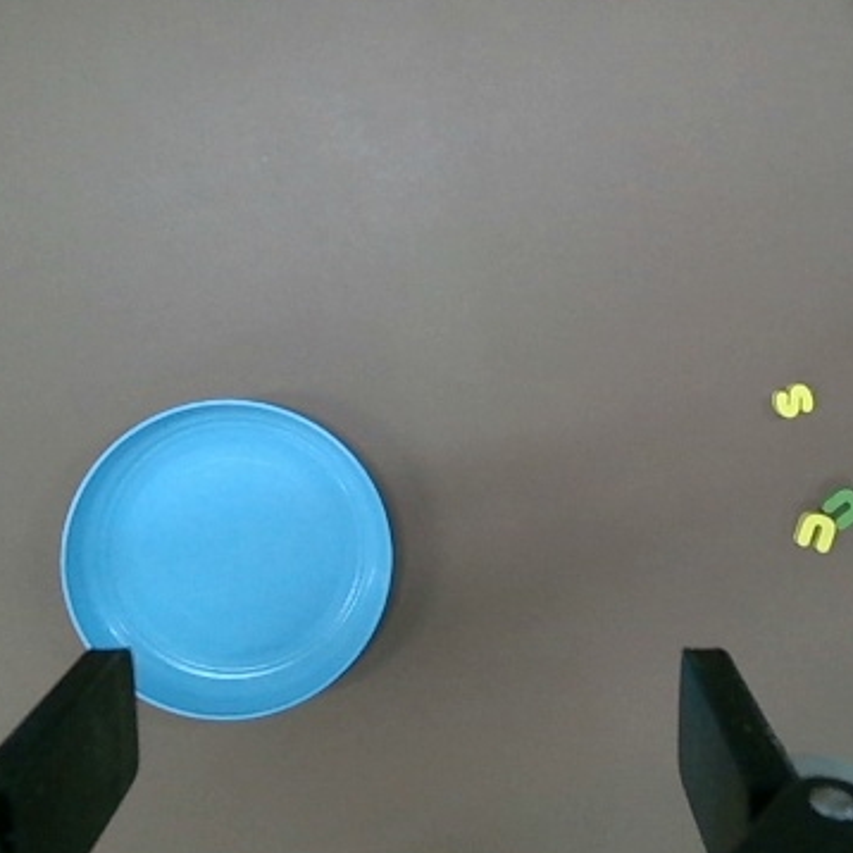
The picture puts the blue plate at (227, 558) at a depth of 0.58 m.
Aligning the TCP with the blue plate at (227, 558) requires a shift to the left.
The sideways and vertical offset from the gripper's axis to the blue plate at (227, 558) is 0.14 m left and 0.13 m down.
